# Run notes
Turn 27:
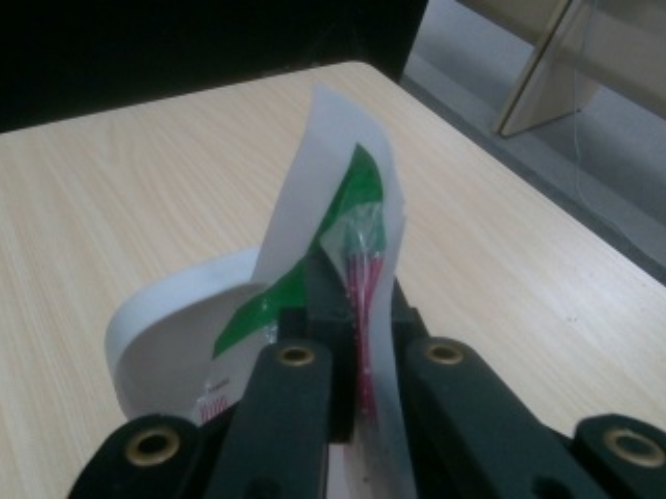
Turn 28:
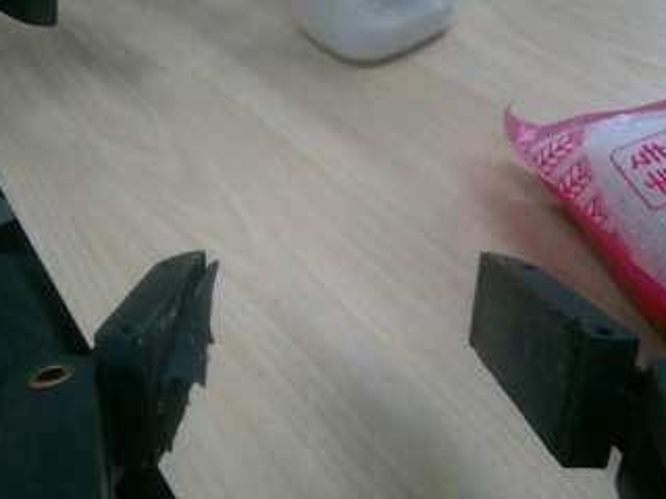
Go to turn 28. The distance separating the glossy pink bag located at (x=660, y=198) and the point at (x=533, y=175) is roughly 5.9 cm.
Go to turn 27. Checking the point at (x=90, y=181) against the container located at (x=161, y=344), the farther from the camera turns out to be the point at (x=90, y=181).
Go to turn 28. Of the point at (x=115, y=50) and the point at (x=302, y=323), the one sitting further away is the point at (x=115, y=50).
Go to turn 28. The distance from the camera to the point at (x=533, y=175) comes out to 18.4 cm.
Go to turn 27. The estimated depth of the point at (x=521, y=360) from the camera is 33.8 cm.
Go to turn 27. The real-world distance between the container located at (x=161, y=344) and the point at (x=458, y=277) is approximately 30.3 cm.
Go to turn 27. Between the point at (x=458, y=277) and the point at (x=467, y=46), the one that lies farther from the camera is the point at (x=467, y=46).
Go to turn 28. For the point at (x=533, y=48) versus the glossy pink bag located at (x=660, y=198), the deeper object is the point at (x=533, y=48).
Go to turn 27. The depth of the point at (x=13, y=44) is 65.1 cm.
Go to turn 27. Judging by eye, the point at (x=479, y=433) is 5.6 cm from the camera.
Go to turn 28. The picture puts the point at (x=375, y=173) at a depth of 18.8 cm.
